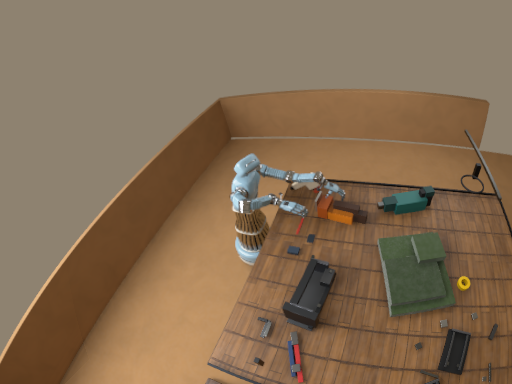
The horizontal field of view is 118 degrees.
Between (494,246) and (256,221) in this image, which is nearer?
(494,246)

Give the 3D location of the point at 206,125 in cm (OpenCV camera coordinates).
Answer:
(-91.5, -122.9, 440.2)

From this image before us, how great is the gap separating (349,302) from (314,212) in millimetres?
888

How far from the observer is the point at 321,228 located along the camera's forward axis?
198.7 centimetres

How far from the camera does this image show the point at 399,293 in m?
1.30

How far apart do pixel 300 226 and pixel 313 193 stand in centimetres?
42.7

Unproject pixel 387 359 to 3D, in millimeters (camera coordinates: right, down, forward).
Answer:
(780, 994, 1087)

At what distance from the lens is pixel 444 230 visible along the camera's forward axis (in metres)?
1.60

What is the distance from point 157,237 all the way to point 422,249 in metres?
3.31

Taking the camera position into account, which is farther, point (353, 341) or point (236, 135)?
point (236, 135)

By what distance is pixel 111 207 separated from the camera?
2.75 metres

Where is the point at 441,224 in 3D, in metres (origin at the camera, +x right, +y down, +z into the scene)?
(1.550, 0.272, 1.653)

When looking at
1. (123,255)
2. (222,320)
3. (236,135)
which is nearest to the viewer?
(222,320)

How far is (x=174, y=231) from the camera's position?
3.44 metres

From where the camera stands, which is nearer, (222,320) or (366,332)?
(366,332)

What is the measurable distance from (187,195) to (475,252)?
3.94m

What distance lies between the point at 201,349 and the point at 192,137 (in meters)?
3.25

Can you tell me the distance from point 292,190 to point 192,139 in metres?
2.38

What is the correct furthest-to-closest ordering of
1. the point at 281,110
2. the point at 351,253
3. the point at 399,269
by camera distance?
the point at 281,110 → the point at 351,253 → the point at 399,269

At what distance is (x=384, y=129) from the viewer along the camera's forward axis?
3797 millimetres

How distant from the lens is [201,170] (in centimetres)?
440.3

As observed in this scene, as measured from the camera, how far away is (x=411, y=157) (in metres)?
3.42

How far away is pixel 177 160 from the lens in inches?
149.94
